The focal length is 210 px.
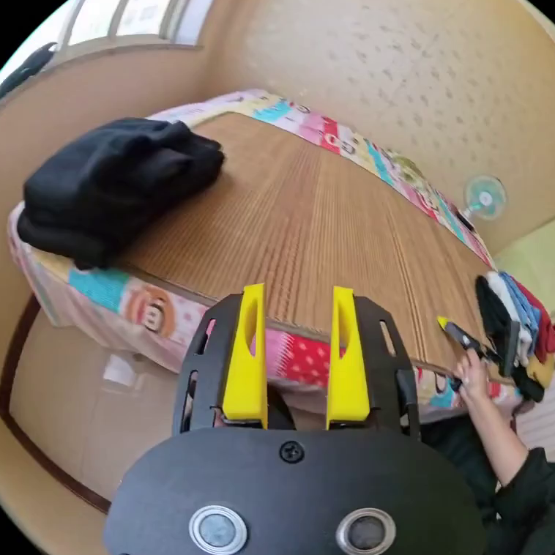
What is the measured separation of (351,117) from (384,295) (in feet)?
4.949

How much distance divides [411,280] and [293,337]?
394 mm

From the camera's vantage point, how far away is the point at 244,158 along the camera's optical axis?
1.797ft

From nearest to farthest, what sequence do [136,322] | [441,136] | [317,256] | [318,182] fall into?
[136,322], [317,256], [318,182], [441,136]

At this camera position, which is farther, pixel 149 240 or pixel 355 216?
pixel 355 216

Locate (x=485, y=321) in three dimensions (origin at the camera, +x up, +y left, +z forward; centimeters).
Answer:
(-15.9, -79.9, 52.5)

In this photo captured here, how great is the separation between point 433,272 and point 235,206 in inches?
24.92

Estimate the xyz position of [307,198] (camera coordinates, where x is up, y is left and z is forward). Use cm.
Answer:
(21.4, -7.8, 53.0)

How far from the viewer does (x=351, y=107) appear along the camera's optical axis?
116.5 centimetres

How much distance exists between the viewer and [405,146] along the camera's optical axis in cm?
124.1

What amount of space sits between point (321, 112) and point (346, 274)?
1.510 metres

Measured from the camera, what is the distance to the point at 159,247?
309mm

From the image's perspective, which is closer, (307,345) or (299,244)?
(307,345)

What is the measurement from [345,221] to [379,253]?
0.411 ft

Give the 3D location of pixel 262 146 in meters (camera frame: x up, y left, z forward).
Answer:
(0.448, 0.061, 0.634)

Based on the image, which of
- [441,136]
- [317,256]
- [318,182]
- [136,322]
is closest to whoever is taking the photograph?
[136,322]

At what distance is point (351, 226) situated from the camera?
520 mm

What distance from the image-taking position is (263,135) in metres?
0.694

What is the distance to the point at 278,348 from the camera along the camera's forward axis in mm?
281

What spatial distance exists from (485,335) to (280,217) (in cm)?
82.8

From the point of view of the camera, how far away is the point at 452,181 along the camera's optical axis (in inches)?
49.29

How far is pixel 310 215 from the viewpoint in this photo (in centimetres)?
48.8

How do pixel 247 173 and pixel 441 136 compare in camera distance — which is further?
pixel 441 136
